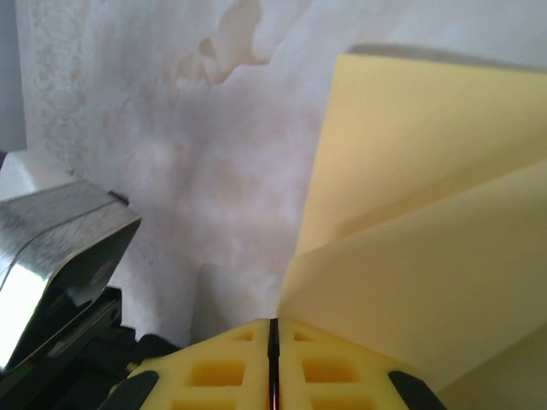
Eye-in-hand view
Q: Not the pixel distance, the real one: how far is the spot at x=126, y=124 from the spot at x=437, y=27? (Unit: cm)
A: around 18.3 cm
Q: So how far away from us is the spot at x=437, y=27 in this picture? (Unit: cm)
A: around 7.3 cm
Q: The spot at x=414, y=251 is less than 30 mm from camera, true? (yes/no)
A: no
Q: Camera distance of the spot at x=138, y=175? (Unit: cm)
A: around 19.7 cm
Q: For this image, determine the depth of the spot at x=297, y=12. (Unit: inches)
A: around 4.0 in
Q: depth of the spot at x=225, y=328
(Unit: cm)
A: around 14.3 cm
